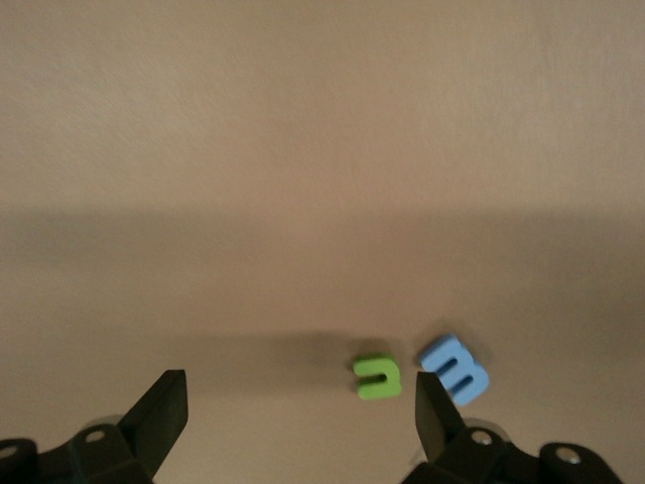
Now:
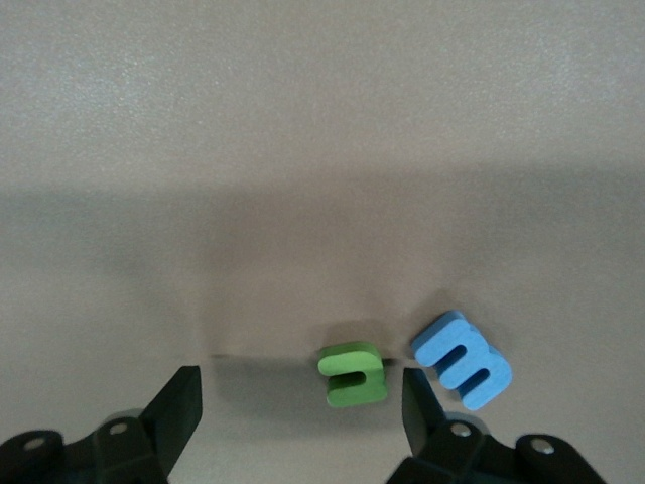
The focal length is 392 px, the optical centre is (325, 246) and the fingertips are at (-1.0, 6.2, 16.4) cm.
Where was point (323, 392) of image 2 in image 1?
[354, 387]
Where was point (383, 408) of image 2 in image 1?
[396, 402]
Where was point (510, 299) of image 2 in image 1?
[489, 328]
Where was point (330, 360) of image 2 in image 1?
[362, 364]
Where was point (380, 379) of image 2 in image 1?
[397, 380]
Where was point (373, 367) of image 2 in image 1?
[392, 371]
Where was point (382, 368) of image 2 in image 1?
[398, 372]
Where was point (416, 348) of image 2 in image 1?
[422, 358]
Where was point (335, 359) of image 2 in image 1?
[365, 364]
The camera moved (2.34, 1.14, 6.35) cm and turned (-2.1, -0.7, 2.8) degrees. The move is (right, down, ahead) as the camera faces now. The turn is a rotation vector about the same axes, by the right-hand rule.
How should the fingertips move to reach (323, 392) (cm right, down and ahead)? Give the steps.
Same point in image 1: (354, 387)
Lens distortion: small
Without the rotation = (354, 387) rotated by (2.1, 0.7, -2.8) degrees = (365, 369)
Shift in x = 365 - 323 = 42 px
Pixels from centre = 365 - 325 = 40 px
Depth = (focal length × move right - pixels from centre × move ahead) / shift = (392 × 2.34 - 40 × 6.35) / 42 = (917.28 - 254) / 42 = 663.28 / 42 = 15.8 cm
Right of the camera = (x - centre x) × depth / focal length = (323 - 325) × 15.8 / 392 = -0.1 cm
Down from the camera = (y - centre y) × depth / focal length = (392 - 246) × 15.8 / 392 = 5.9 cm
From the fingertips = (right, down, depth) - fingertips = (-0.1, 5.9, 15.8) - (-1.0, 6.2, 16.4) = (0.9, -0.3, -0.6) cm
If I closed now, would that point be between the fingertips? yes
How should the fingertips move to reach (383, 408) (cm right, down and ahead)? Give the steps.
Same point in image 1: (396, 402)
Lens distortion: small
Without the rotation = (396, 402) rotated by (2.1, 0.7, -2.8) degrees = (407, 382)
Shift in y = 382 - 408 = -26 px
Pixels from centre = 382 - 246 = 136 px
Depth = (focal length × move down - pixels from centre × move ahead) / shift = (392 × 1.14 - 136 × 6.35) / (-26) = (446.88 - 863.6) / (-26) = -416.72 / (-26) = 16.0 cm
Right of the camera = (x - centre x) × depth / focal length = (383 - 325) × 16.0 / 392 = 2.4 cm
Down from the camera = (y - centre y) × depth / focal length = (408 - 246) × 16.0 / 392 = 6.6 cm
From the fingertips = (right, down, depth) - fingertips = (2.4, 6.6, 16.0) - (-1.0, 6.2, 16.4) = (3.4, 0.4, -0.4) cm
If I closed now, would that point be between the fingertips? maybe
